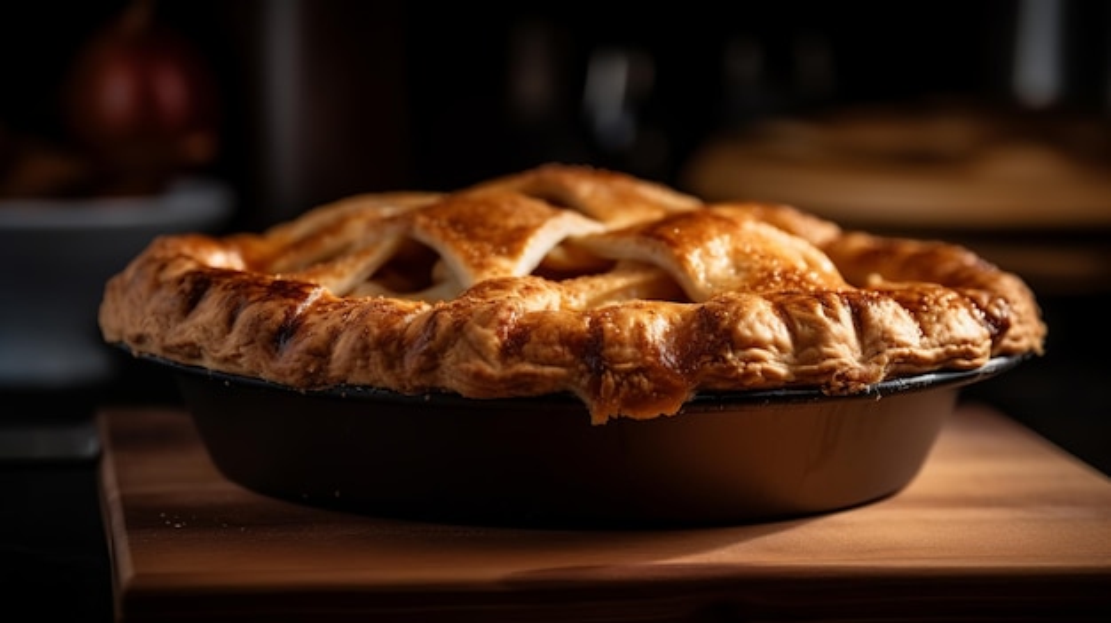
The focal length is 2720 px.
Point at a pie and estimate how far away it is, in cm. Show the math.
Pixel: (568, 299)
Endpoints: (107, 291), (1037, 306)
Size in the image = √((1037 - 107)² + (306 - 291)²) = 930 px
Physical size ≈ 25.1 cm
Distance from the camera = focal length · physical size / size in the image = 2720 · 25.1 / 930 = 73.4 cm
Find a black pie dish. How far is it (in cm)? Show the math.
Pixel: (567, 448)
Endpoints: (204, 441), (929, 448)
Size in the image = √((929 - 204)² + (448 - 441)²) = 725 px
Physical size ≈ 19.0 cm
Distance from the camera = focal length · physical size / size in the image = 2720 · 19.0 / 725 = 71.3 cm
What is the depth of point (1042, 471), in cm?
80.0
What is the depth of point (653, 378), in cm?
67.4
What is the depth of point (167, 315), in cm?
74.0
